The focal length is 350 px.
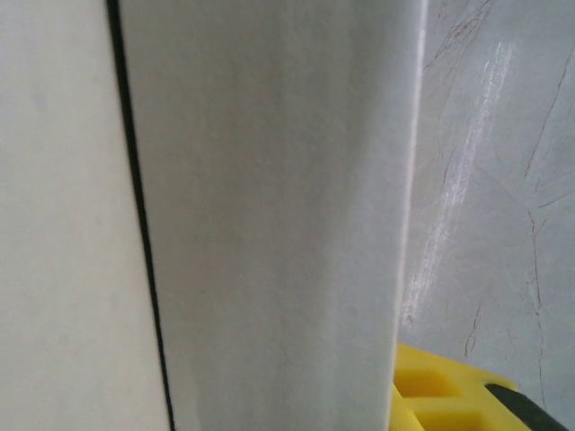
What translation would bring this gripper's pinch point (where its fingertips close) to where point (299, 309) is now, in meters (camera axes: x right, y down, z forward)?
(0.002, -0.021, -0.037)

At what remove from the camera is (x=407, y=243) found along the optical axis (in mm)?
178

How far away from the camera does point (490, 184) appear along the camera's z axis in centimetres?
17.0

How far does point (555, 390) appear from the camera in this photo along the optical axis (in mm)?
196

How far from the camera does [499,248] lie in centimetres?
17.8

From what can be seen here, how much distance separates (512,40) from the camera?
6.12 inches

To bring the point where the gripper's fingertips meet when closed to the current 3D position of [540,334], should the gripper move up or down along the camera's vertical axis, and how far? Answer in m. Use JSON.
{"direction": "down", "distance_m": 0.028}

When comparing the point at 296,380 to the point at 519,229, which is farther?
the point at 519,229

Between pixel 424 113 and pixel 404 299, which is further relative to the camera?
pixel 404 299

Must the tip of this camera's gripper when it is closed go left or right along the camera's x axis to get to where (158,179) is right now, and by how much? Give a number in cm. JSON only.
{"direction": "left", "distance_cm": 1.9}

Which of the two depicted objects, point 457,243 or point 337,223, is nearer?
point 337,223

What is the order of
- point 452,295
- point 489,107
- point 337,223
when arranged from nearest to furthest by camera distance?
point 337,223
point 489,107
point 452,295

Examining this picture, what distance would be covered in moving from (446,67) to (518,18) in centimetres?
3.6

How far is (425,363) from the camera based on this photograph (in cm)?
7.1

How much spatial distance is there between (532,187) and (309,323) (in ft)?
0.547

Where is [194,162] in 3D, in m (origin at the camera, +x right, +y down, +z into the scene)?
(-0.013, -0.008, 0.050)

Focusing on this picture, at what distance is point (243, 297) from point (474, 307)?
6.78 inches

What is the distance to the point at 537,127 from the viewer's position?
0.537 feet

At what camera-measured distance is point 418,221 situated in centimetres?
17.5

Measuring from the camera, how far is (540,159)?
0.548ft

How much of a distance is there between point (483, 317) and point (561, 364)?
0.053 meters

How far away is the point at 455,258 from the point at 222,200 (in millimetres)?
162

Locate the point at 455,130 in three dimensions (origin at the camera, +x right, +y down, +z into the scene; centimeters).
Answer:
(8.2, -4.0, 16.5)

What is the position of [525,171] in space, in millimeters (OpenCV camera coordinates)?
(117, -22, 169)

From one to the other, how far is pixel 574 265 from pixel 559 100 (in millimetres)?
84

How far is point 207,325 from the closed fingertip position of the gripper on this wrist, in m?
0.043

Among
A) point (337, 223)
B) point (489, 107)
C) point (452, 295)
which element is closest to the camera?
point (337, 223)
